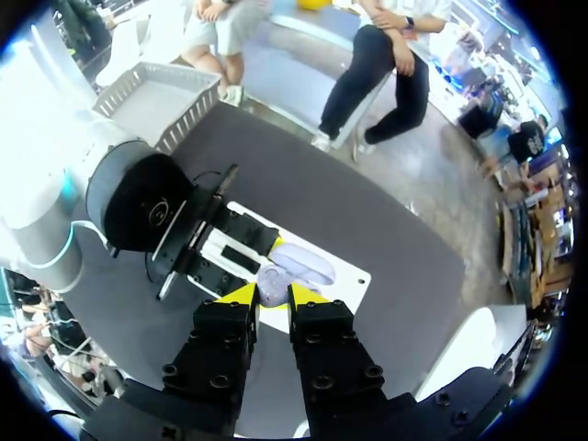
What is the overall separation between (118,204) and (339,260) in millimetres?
322

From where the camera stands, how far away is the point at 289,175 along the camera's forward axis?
0.354 m

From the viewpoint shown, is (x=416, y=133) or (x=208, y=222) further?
(x=416, y=133)

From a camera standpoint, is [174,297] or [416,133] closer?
[174,297]

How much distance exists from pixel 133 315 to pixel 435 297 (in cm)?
66.6

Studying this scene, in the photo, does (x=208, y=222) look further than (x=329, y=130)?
No

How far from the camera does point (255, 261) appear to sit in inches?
12.13

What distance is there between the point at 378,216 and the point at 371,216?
0.018 metres

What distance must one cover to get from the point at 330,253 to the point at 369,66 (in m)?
0.665

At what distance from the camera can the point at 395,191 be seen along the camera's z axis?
3.859 feet

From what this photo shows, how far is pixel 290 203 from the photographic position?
342 millimetres

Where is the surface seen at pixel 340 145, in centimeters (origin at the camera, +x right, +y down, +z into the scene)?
(37.8, -45.2, 117.7)

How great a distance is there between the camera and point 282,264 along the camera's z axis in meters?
0.121

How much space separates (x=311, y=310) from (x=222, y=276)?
8.3 cm

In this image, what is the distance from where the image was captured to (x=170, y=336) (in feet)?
0.857

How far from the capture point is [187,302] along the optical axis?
28.2cm

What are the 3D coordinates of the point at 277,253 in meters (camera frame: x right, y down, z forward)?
(-0.003, 0.024, 0.123)

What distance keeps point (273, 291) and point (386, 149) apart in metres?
1.475

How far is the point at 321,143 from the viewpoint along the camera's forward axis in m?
0.971

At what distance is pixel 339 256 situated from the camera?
13.02 inches

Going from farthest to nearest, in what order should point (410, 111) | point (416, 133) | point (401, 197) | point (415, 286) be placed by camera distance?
point (416, 133)
point (401, 197)
point (410, 111)
point (415, 286)

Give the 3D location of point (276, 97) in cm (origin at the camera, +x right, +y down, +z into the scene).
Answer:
(-4.5, -84.4, 122.4)

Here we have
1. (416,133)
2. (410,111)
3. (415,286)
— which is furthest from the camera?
(416,133)
